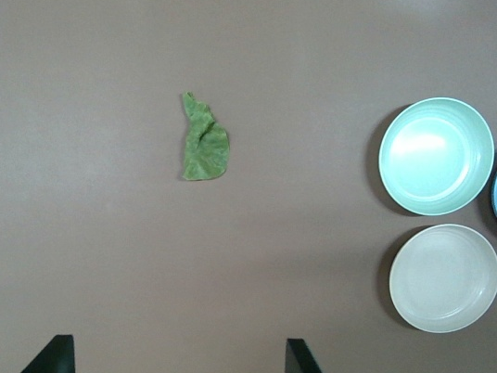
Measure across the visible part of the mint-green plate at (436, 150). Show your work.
True size ≈ 19.7 cm
Edge pixels: (436, 97), (436, 214)
Size in the image = 214 - 97 = 117 px
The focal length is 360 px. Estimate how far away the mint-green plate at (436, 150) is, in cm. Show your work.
Distance = focal length * true size / size in the image = 360 * 19.7 / 117 = 60.6 cm
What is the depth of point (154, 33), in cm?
59.7
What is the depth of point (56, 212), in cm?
62.4
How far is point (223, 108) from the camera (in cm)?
61.2
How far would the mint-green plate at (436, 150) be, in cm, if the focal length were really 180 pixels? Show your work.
Distance = focal length * true size / size in the image = 180 * 19.7 / 117 = 30.3 cm
